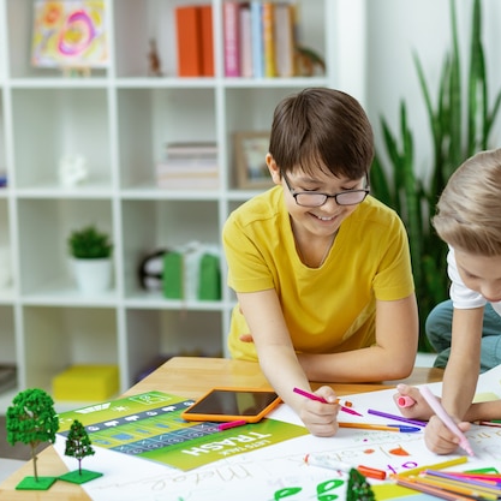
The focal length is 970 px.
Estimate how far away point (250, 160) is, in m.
3.60
